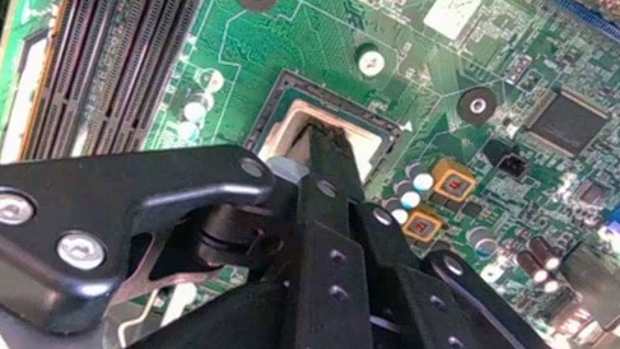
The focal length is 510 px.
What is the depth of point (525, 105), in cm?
15.4
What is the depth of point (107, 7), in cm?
13.3
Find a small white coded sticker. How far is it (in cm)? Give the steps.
Pixel: (457, 4)
Edges: (437, 0), (469, 21)
Size in the image = √((469 − 437)² + (21 − 0)²) = 38 px
Actual size ≈ 1.1 cm
Distance = focal length × actual size / size in the image = 510 × 1.1 / 38 = 14.8 cm
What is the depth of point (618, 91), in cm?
15.2
